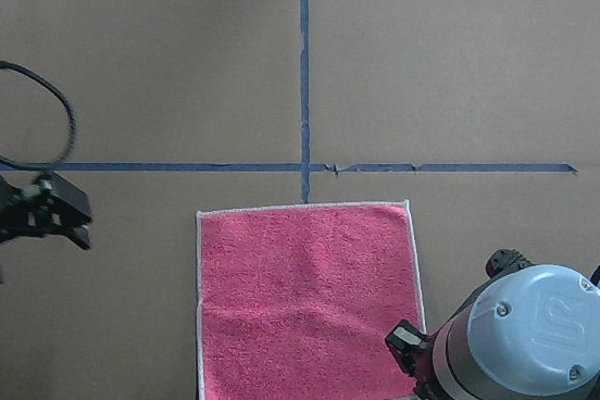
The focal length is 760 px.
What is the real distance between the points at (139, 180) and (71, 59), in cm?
19.3
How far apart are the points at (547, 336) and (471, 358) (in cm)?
6.7
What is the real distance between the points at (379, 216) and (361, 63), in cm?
21.0
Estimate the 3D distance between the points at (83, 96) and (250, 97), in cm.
20.5
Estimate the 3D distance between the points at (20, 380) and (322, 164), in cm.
41.1
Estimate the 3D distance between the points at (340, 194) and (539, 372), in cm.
47.9
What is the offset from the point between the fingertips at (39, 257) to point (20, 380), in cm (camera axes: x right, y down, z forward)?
-5.0, 13.1, 7.8
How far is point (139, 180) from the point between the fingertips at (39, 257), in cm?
19.6
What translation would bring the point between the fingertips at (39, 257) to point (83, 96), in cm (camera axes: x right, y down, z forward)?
-2.3, -19.7, 20.6
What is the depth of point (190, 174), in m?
0.895
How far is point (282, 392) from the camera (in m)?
0.797
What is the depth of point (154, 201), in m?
0.884
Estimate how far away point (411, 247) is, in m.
0.857
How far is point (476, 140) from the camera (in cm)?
90.8
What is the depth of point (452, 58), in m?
0.951
